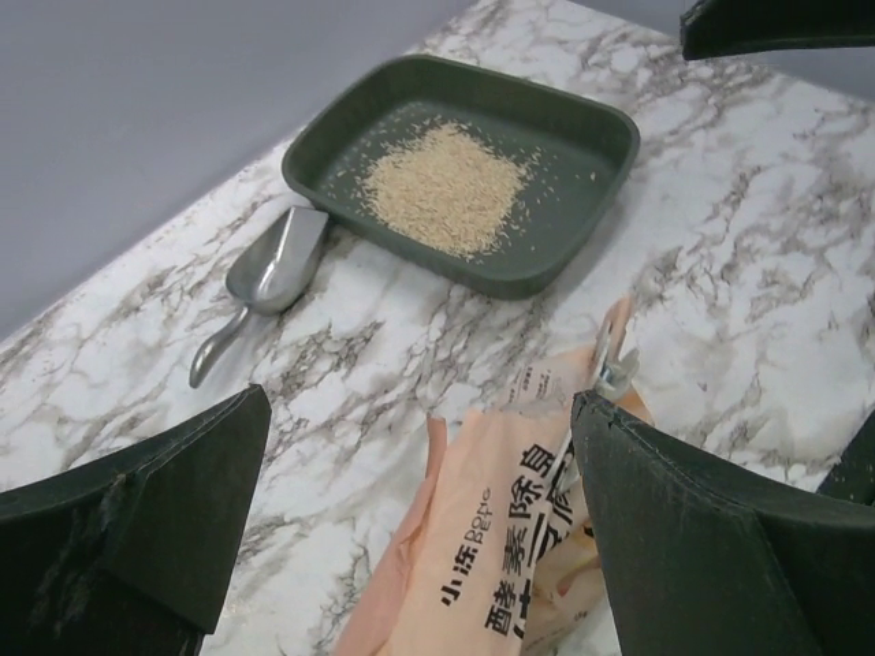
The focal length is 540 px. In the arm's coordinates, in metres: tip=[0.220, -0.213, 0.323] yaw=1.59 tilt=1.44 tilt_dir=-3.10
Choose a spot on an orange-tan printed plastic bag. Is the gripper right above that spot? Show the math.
Orange-tan printed plastic bag: pixel (487, 570)
Where the gripper would land: (478, 538)
Error right in the picture ≈ 0.005 m
Error up in the picture ≈ -0.018 m
Picture right, in the arm's axes = (cos(yaw), sin(yaw)) = (cos(1.59), sin(1.59)) = (-0.019, 1.000)
Picture up, in the arm's axes = (-sin(yaw), cos(yaw)) = (-1.000, -0.019)
Move = error right × picture right + error up × picture up = 0.005 × (-0.019, 1.000) + (-0.018) × (-1.000, -0.019) = (0.018, 0.005) m
New position = tip + move = (0.220, -0.213) + (0.018, 0.005) = (0.238, -0.208) m
Length of the move = √(0.018² + 0.005²) = 0.019 m
Lined up (within 0.02 m)? 0.019 < 0.02, so yes
